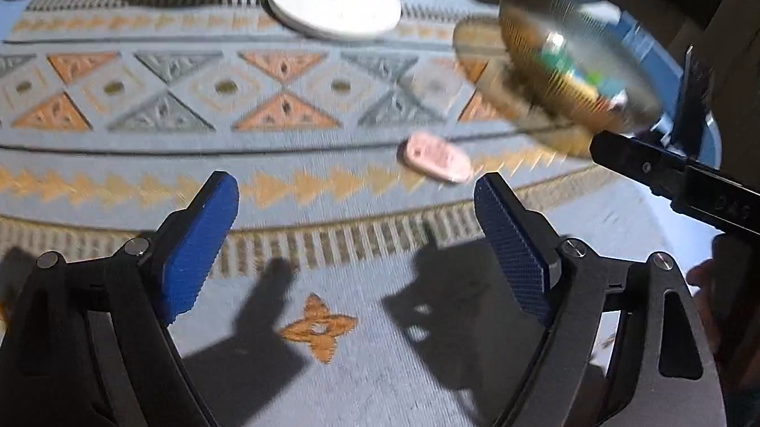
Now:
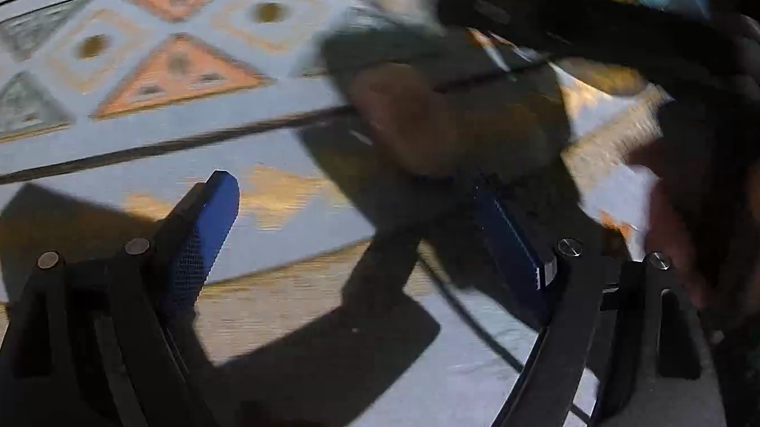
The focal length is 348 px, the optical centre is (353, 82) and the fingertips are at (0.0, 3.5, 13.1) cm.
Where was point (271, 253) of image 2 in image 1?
[338, 214]
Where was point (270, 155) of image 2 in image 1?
[342, 165]
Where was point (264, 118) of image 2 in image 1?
[339, 145]
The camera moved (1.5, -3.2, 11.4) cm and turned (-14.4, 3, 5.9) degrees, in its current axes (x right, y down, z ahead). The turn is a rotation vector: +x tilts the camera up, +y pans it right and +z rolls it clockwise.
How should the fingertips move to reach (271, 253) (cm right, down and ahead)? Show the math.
Same point in image 1: (338, 214)
Lens distortion: noticeable, but triangulation still works here
Corrected for the turn = (338, 214) rotated by (14.4, -3, -5.9) degrees = (330, 123)
Shift in y = 123 - 253 = -130 px
Pixels from centre = 123 - 82 = 41 px
Depth = (focal length * move down - pixels from centre * move ahead) / shift = (348 * (-3.2) - 41 * 11.4) / (-130) = (-1113.6 - 467.4) / (-130) = -1581 / (-130) = 12.2 cm
Right of the camera ≈ -3.2 cm
Down from the camera ≈ 6.7 cm
Offset = (right, down, depth) - fingertips = (-3.2, 6.7, 12.2) - (0.0, 3.5, 13.1) = (-3.2, 3.2, -0.9) cm
Would closing now pinch that exact spot? no
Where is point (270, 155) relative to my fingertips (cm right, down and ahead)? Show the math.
Same point in image 1: (342, 165)
Lens distortion: small
Corrected for the turn = (342, 165) rotated by (14.4, -3, -5.9) degrees = (328, 78)
Shift in y = 78 - 155 = -77 px
Pixels from centre = 78 - 82 = -4 px
Depth = (focal length * move down - pixels from centre * move ahead) / shift = (348 * (-3.2) - (-4) * 11.4) / (-77) = (-1113.6 - (-45.6)) / (-77) = -1068 / (-77) = 13.9 cm
Right of the camera ≈ -3.4 cm
Down from the camera ≈ 3.0 cm
Offset = (right, down, depth) - fingertips = (-3.4, 3.0, 13.9) - (0.0, 3.5, 13.1) = (-3.4, -0.5, 0.8) cm
Would closing now pinch that exact spot? maybe
